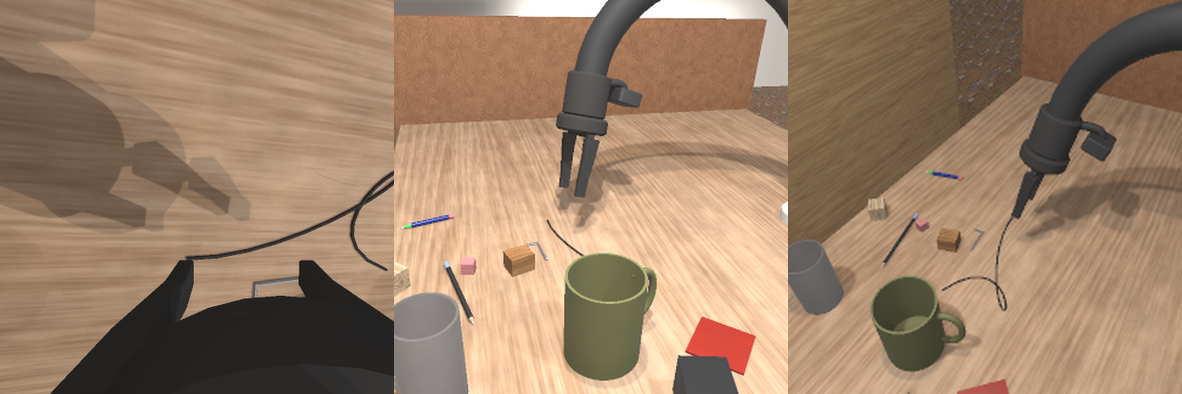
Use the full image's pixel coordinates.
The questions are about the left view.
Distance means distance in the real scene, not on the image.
Prompt: How distant is pixel 350,253 from pixel 248,95?
Response: ~18.8 centimetres

Prompt: depth from camera for the hex key at 271,283
Response: ~24.6 centimetres

Prompt: Is pixel 8,375 farther from the camera than pixel 102,16? Answer yes or no.
Response: yes

Prompt: How much distance separates the camera from pixel 248,95?
Response: ~18.6 centimetres

